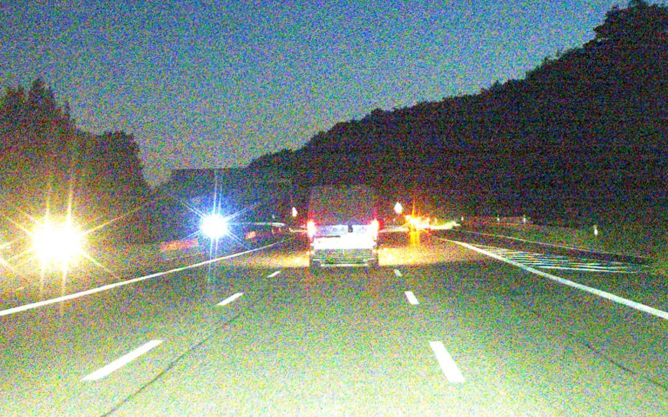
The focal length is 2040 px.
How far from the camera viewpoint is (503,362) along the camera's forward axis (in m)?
22.6

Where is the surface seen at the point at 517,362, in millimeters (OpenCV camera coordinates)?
(2039, 1699, 22570)

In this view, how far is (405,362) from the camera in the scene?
2252cm

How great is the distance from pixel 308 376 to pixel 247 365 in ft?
5.96

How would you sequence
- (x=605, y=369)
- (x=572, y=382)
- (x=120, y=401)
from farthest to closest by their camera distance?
1. (x=605, y=369)
2. (x=572, y=382)
3. (x=120, y=401)

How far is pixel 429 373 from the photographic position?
20.9 m

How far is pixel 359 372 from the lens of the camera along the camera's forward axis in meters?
21.1

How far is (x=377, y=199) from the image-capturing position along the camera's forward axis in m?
56.7

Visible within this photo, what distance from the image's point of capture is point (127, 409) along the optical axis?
16.9 m

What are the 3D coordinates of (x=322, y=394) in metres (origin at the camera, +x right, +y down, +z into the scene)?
(-0.10, 1.68, 18.45)

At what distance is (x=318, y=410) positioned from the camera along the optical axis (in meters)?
16.9

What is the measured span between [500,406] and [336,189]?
39495 mm

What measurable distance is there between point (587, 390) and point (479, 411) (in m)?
2.38

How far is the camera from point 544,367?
21826 millimetres

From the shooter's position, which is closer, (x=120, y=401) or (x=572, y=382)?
(x=120, y=401)

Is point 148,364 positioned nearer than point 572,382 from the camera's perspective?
No

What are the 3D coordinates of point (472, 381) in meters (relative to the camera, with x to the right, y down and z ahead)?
(1.35, 1.69, 19.92)

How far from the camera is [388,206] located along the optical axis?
5667 cm

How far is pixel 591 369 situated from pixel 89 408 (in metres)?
6.57

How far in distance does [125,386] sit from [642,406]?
4.96 m

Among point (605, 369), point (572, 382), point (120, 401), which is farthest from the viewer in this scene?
point (605, 369)

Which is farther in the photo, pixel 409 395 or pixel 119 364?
pixel 119 364

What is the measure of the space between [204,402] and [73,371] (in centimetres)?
384
